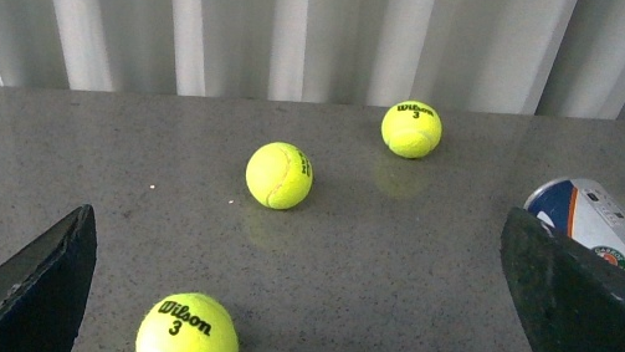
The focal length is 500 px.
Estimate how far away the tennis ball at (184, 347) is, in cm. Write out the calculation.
True span: about 6.7 cm
Edge pixels: (136, 347), (237, 347)
Span in pixels = 237 - 136 = 101 px
Depth = focal length * true span / span in pixels = 500 * 6.7 / 101 = 33.2 cm
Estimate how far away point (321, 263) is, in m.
0.45
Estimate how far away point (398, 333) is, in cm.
39.1
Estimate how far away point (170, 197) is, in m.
0.52
